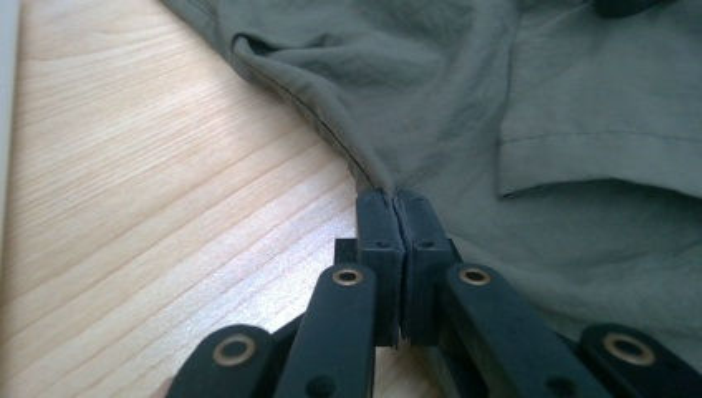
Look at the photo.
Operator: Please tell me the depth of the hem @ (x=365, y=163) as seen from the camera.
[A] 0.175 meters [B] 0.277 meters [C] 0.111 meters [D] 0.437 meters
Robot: C
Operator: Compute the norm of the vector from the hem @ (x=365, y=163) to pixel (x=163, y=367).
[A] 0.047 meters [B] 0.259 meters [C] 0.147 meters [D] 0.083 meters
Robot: D
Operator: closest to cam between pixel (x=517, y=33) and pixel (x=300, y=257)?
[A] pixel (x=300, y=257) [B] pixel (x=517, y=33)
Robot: A
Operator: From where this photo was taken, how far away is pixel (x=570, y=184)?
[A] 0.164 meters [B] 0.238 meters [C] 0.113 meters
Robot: C
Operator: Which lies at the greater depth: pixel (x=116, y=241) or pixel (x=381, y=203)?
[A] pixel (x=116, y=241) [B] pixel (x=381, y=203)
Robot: A
